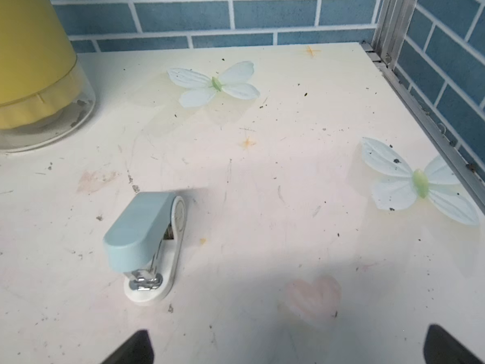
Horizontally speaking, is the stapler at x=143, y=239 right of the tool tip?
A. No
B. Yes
A. No
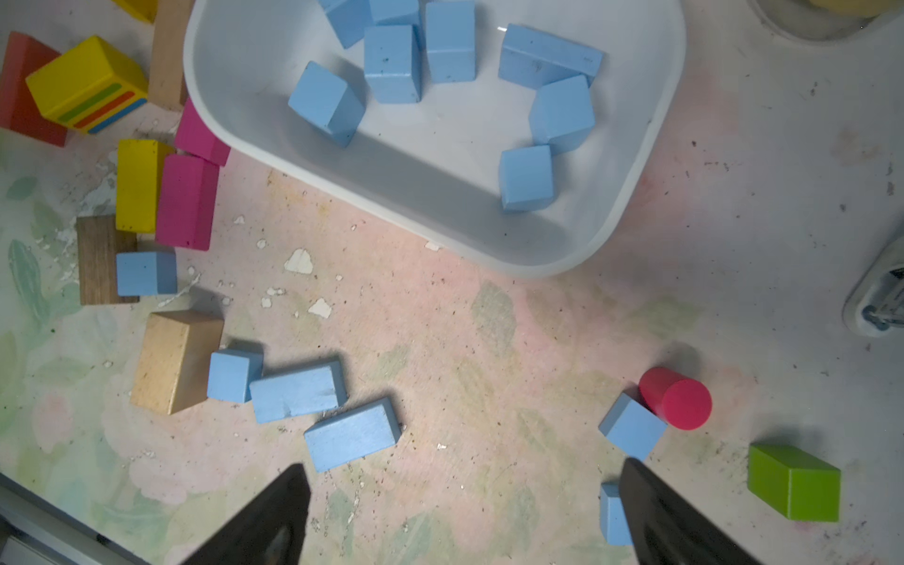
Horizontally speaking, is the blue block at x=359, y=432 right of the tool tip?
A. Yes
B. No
B. No
